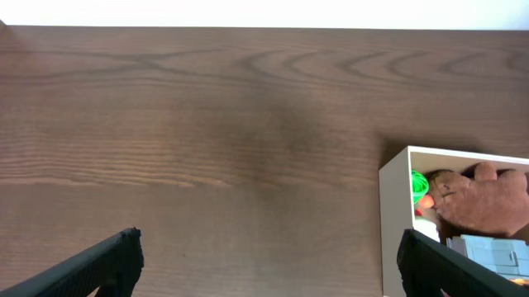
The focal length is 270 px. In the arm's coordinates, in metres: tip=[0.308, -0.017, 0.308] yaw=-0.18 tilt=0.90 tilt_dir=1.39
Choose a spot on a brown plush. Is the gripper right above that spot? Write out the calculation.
Brown plush: at (482, 203)
Spot straight below the gripper: (261, 267)
Gap right in the image ≈ 0.286 m
Gap up in the image ≈ 0.077 m
Image right, in the arm's axes = (cos(yaw), sin(yaw)) = (cos(-0.18), sin(-0.18)) = (0.984, -0.179)
Image up, in the arm's axes = (-sin(yaw), cos(yaw)) = (0.179, 0.984)
Move = gap right · image right + gap up · image up = 0.286 · (0.984, -0.179) + 0.077 · (0.179, 0.984) = (0.295, 0.025) m
Goal = tip + move = (0.308, -0.017) + (0.295, 0.025) = (0.603, 0.008) m
Distance to move = √(0.295² + 0.025²) = 0.296 m
Lined up (within 0.02 m)? 0.296 ≥ 0.02, so no
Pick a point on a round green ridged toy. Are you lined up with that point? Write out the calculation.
Round green ridged toy: at (419, 181)
Spot straight below the gripper: (261, 267)
Gap right in the image ≈ 0.221 m
Gap up in the image ≈ 0.112 m
Image right, in the arm's axes = (cos(yaw), sin(yaw)) = (cos(-0.18), sin(-0.18)) = (0.984, -0.179)
Image up, in the arm's axes = (-sin(yaw), cos(yaw)) = (0.179, 0.984)
Move = gap right · image right + gap up · image up = 0.221 · (0.984, -0.179) + 0.112 · (0.179, 0.984) = (0.238, 0.071) m
Goal = tip + move = (0.308, -0.017) + (0.238, 0.071) = (0.546, 0.054) m
Distance to move = √(0.238² + 0.071²) = 0.248 m
Lined up (within 0.02 m)? 0.248 ≥ 0.02, so no
